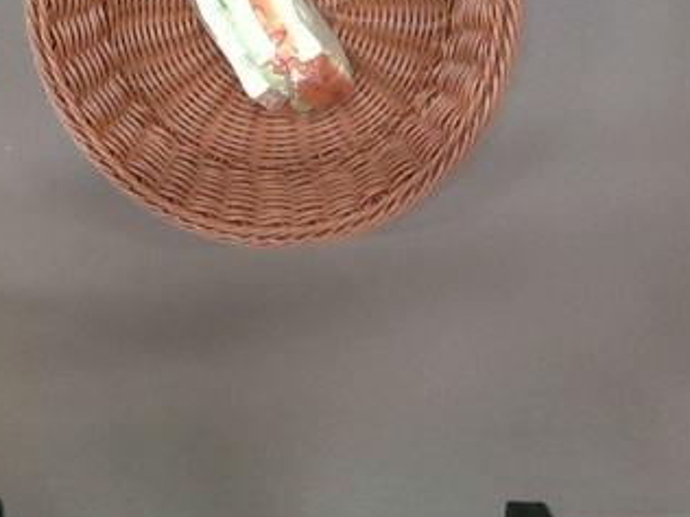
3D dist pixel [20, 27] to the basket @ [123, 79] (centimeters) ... 7.8
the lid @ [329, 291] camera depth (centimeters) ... not in this picture
